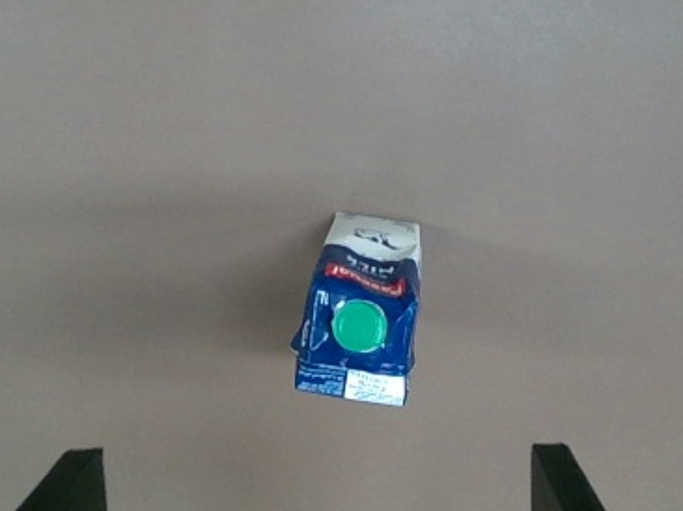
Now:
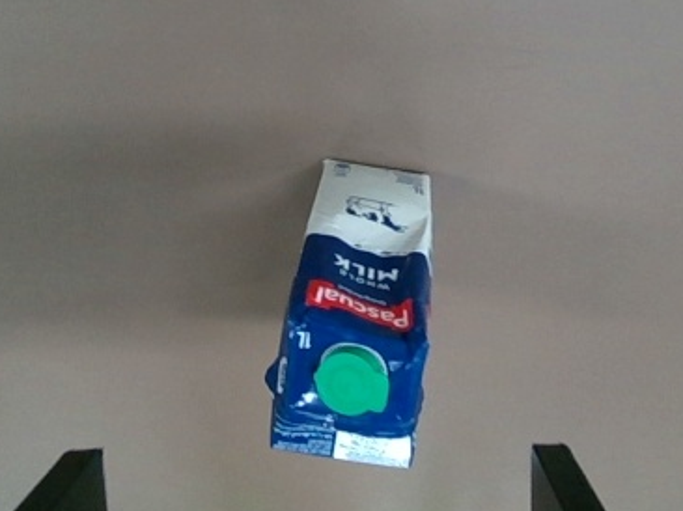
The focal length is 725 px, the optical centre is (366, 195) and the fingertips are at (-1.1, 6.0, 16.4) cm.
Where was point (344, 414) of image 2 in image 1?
[354, 352]
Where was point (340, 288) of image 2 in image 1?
[350, 270]
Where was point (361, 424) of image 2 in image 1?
[366, 361]
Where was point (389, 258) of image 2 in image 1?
[387, 262]
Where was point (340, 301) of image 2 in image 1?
[351, 275]
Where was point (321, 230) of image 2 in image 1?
[336, 242]
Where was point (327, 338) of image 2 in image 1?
[341, 297]
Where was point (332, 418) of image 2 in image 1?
[344, 360]
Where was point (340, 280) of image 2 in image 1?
[350, 267]
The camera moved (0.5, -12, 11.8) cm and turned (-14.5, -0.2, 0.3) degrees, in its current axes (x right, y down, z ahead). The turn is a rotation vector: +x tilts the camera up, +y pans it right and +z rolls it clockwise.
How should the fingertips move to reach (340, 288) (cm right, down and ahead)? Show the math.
Same point in image 1: (350, 270)
Lens distortion: small
Without the rotation = (350, 270) rotated by (14.5, 0.2, -0.3) degrees = (352, 86)
Parallax in y = 86 - 288 = -202 px
Pixels from centre = 86 - 195 = -109 px
Depth = (focal length * move down - pixels from centre * move ahead) / parallax = (725 * (-12) - (-109) * 11.8) / (-202) = (-8700 - (-1286.2)) / (-202) = -7413.8 / (-202) = 36.7 cm
Right of the camera = (x - centre x) * depth / focal length = (340 - 366) * 36.7 / 725 = -1.3 cm
Down from the camera = (y - centre y) * depth / focal length = (288 - 195) * 36.7 / 725 = 4.7 cm
Offset = (right, down, depth) - fingertips = (-1.3, 4.7, 36.7) - (-1.1, 6.0, 16.4) = (-0.2, -1.3, 20.3) cm
If I closed now, would that point be between the fingertips? no
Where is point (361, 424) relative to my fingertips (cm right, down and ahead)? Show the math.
Same point in image 1: (366, 361)
Lens distortion: small
Without the rotation = (366, 361) rotated by (14.5, 0.2, -0.3) degrees = (369, 175)
Parallax in y = 175 - 424 = -249 px
Pixels from centre = 175 - 195 = -20 px
Depth = (focal length * move down - pixels from centre * move ahead) / parallax = (725 * (-12) - (-20) * 11.8) / (-249) = (-8700 - (-236)) / (-249) = -8464 / (-249) = 34.0 cm
Right of the camera = (x - centre x) * depth / focal length = (361 - 366) * 34.0 / 725 = -0.2 cm
Down from the camera = (y - centre y) * depth / focal length = (424 - 195) * 34.0 / 725 = 10.7 cm
Offset = (right, down, depth) - fingertips = (-0.2, 10.7, 34.0) - (-1.1, 6.0, 16.4) = (0.9, 4.7, 17.6) cm
If I closed now, would that point be between the fingertips? no
